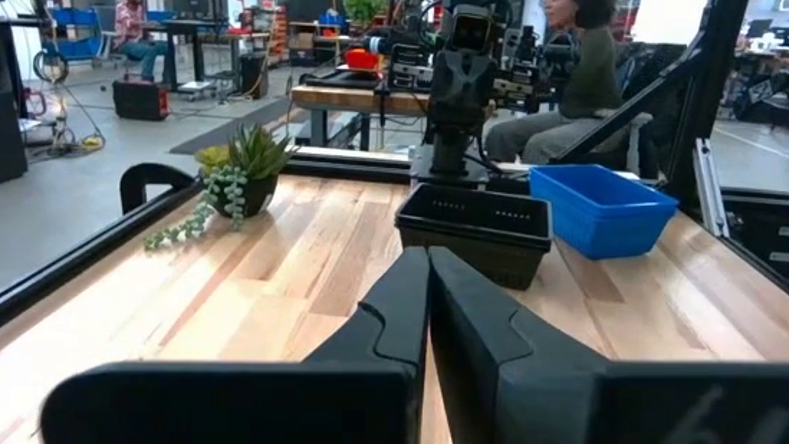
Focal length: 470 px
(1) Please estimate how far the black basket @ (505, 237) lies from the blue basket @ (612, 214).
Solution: About 14.9 cm
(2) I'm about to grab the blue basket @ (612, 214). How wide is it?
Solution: About 16.1 cm
